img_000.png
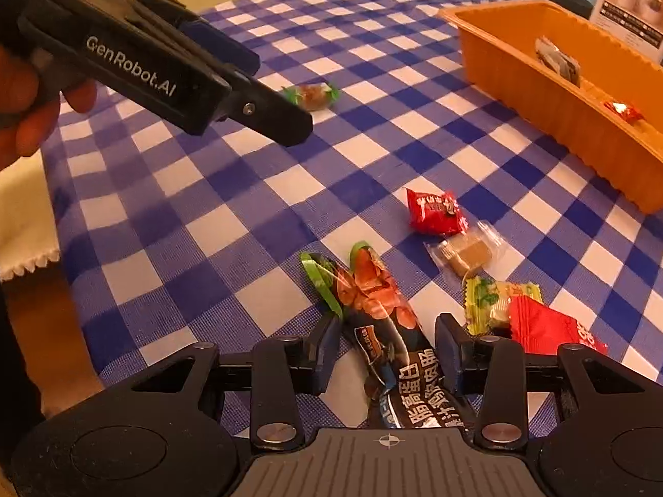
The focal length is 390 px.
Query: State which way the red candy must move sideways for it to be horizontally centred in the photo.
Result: Left
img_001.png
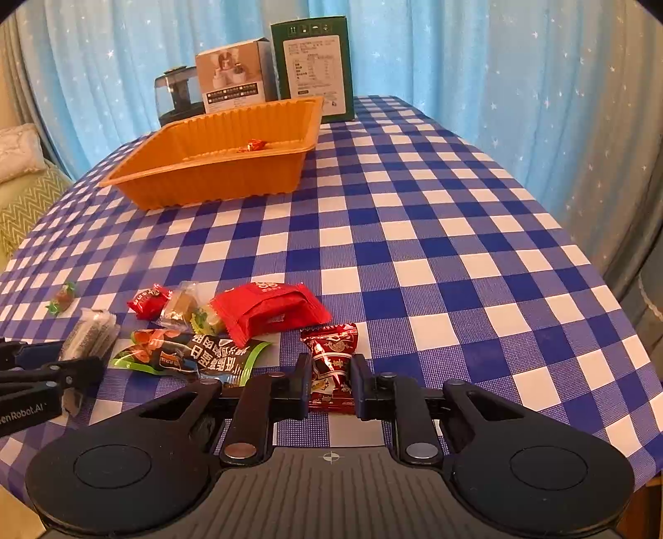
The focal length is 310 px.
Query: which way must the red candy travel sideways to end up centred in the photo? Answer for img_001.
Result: Right
